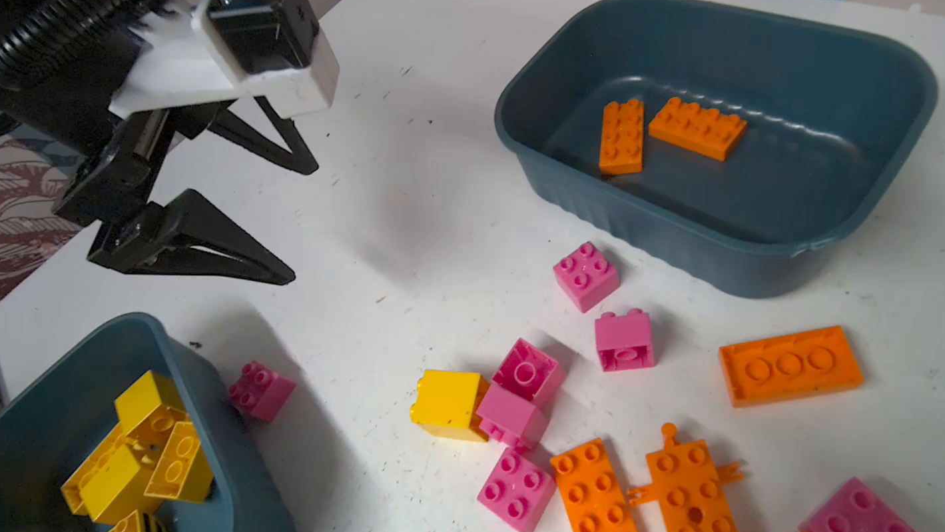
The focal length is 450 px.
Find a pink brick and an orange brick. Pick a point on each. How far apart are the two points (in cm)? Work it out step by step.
Pink brick: at (517, 493), depth ≈ 24.4 cm
Orange brick: at (797, 365), depth ≈ 24.3 cm
Gap across the image ≈ 16.4 cm
Depth gap = 24.4 − 24.3 = 0.1 cm
Total distance = √(gap across the image² + depth gap²) = √(16.4² + 0.1²) = 16.4 cm
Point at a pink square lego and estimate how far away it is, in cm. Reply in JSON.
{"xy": [854, 526], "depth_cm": 20.0}
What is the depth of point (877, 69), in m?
0.265
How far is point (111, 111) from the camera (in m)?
0.202
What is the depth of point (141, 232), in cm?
20.9
